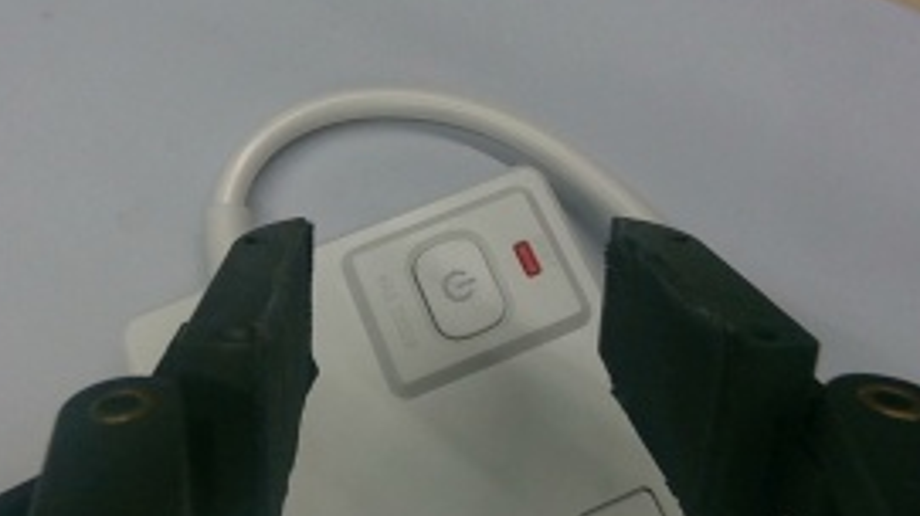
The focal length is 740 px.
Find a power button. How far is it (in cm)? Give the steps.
Pixel: (456, 283)
Edge pixels: (437, 245), (480, 330)
Apparent span = √((480 - 437)² + (330 - 245)²) = 95 px
Real span ≈ 1.7 cm
Distance from the camera = focal length · real span / apparent span = 740 · 1.7 / 95 = 13.2 cm
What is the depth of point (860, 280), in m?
0.158
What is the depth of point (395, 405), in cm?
12.8
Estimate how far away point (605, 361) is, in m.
0.108
